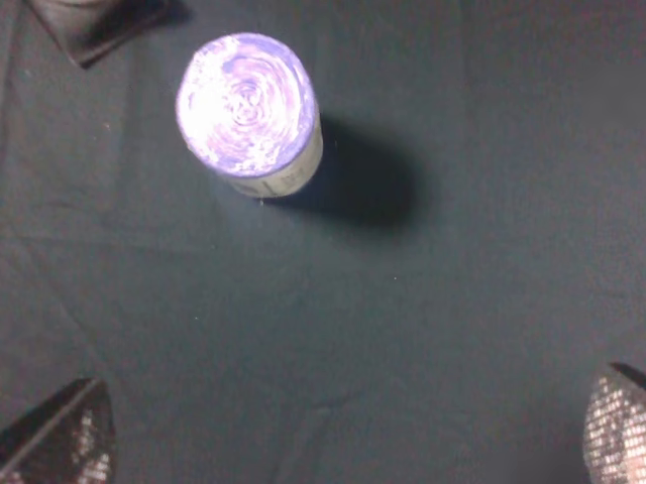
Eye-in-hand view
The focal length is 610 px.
Can you estimate how far the spot at column 230, row 103 is from the spot at column 563, row 318?
a: 16.3 cm
b: 25.3 cm
c: 39.5 cm
=> b
Tell which is farther away: the spot at column 230, row 103 or the spot at column 491, row 222.
a: the spot at column 491, row 222
b: the spot at column 230, row 103
=> a
Tell me how far it is between the spot at column 428, row 297 and the spot at column 454, row 233.
a: 2.2 cm
b: 4.5 cm
=> b
Tell me the distance from the camera to the spot at column 428, row 297.
a: 20.0 cm
b: 39.5 cm
=> b
